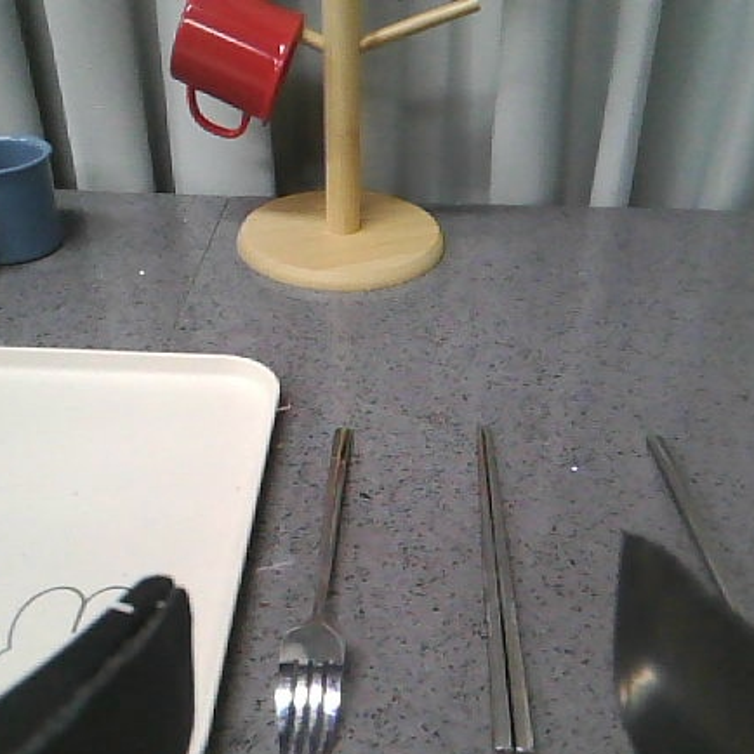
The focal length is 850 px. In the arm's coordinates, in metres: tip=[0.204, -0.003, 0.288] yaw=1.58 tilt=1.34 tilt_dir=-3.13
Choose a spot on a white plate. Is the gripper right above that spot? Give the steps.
White plate: at (21, 482)
Where the gripper would land: below the image
Error right in the image ~ -0.180 m
Error up in the image ~ 0.231 m
Image right, in the arm's axes = (cos(yaw), sin(yaw)) = (cos(1.58), sin(1.58)) = (-0.009, 1.000)
Image up, in the arm's axes = (-sin(yaw), cos(yaw)) = (-1.000, -0.009)
Move = error right * image right + error up * image up = -0.180 * (-0.009, 1.000) + 0.231 * (-1.000, -0.009) = (-0.229, -0.182) m
Target = tip + move = (0.204, -0.003) + (-0.229, -0.182) = (-0.025, -0.185) m
Length of the move = sqrt((-0.229)**2 + (-0.182)**2) = 0.293 m
Lined up (within 0.02 m)? 0.293 >= 0.02, so no
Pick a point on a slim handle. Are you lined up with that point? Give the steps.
Slim handle: at (341, 442)
Where the gripper would land: below the image
Error right in the image ~ -0.034 m
Error up in the image ~ 0.266 m
Image right, in the arm's axes = (cos(yaw), sin(yaw)) = (cos(1.58), sin(1.58)) = (-0.009, 1.000)
Image up, in the arm's axes = (-sin(yaw), cos(yaw)) = (-1.000, -0.009)
Move = error right * image right + error up * image up = -0.034 * (-0.009, 1.000) + 0.266 * (-1.000, -0.009) = (-0.266, -0.036) m
Target = tip + move = (0.204, -0.003) + (-0.266, -0.036) = (-0.062, -0.039) m
Length of the move = sqrt((-0.266)**2 + (-0.036)**2) = 0.268 m
Lined up (within 0.02 m)? 0.268 >= 0.02, so no
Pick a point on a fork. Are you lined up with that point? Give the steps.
Fork: at (311, 652)
Where the gripper would land: below the image
Error right in the image ~ -0.037 m
Error up in the image ~ 0.129 m
Image right, in the arm's axes = (cos(yaw), sin(yaw)) = (cos(1.58), sin(1.58)) = (-0.009, 1.000)
Image up, in the arm's axes = (-sin(yaw), cos(yaw)) = (-1.000, -0.009)
Move = error right * image right + error up * image up = -0.037 * (-0.009, 1.000) + 0.129 * (-1.000, -0.009) = (-0.129, -0.038) m
Target = tip + move = (0.204, -0.003) + (-0.129, -0.038) = (0.075, -0.041) m
Length of the move = sqrt((-0.129)**2 + (-0.038)**2) = 0.134 m
Lined up (within 0.02 m)? 0.134 >= 0.02, so no
